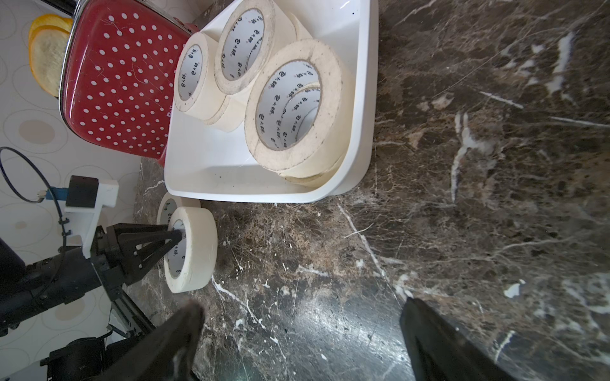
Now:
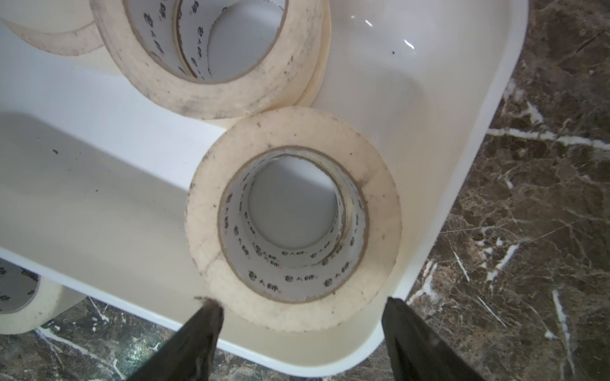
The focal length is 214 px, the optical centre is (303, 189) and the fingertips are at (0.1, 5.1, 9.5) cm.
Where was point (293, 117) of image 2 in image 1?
[275, 58]
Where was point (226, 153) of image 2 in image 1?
[254, 93]
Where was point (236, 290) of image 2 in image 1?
[268, 155]
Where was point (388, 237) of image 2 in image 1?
[332, 72]
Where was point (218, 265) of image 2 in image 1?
[258, 146]
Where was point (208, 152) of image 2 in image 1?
[248, 100]
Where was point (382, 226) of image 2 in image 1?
[326, 69]
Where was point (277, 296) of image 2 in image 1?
[287, 147]
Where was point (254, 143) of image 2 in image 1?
[263, 81]
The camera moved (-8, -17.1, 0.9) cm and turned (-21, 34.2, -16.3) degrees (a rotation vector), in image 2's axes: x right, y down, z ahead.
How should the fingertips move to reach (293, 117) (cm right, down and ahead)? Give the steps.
In image 1: (275, 58)
Lens distortion: small
Corrected for the turn = (275, 58) rotated by (21, -34.2, 16.3) degrees = (153, -204)
Disparity in y = -204 − 117 = -321 px
Pixels from centre = -204 − 189 = -393 px
Depth = (focal length × move down − pixels from centre × move ahead) / disparity = (214 × (-17.1) − (-393) × 0.9) / (-321) = (-3659.4 − (-353.7)) / (-321) = -3305.7 / (-321) = 10.3 cm
Right of the camera ≈ -0.5 cm
Down from the camera ≈ -3.2 cm
From the fingertips = (right, down, depth) − fingertips = (-0.5, -3.2, 10.3) − (0.1, 5.1, 9.5) = (-0.6, -8.3, 0.8) cm
If I closed now, would that point be between the fingertips? no
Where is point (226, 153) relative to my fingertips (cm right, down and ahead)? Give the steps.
In image 1: (254, 93)
Lens distortion: small
Corrected for the turn = (254, 93) rotated by (21, -34.2, 16.3) degrees = (92, -163)
Disparity in y = -163 − 153 = -316 px
Pixels from centre = -163 − 189 = -352 px
Depth = (focal length × move down − pixels from centre × move ahead) / disparity = (214 × (-17.1) − (-352) × 0.9) / (-316) = (-3659.4 − (-316.8)) / (-316) = -3342.6 / (-316) = 10.6 cm
Right of the camera = (x − centre x) × depth / focal length = (226 − 303) × 10.6 / 214 = -3.8 cm
Down from the camera = (y − centre y) × depth / focal length = (153 − 189) × 10.6 / 214 = -1.8 cm
From the fingertips = (right, down, depth) − fingertips = (-3.8, -1.8, 10.6) − (0.1, 5.1, 9.5) = (-3.9, -6.9, 1.1) cm
If I closed now, would that point be between the fingertips? no
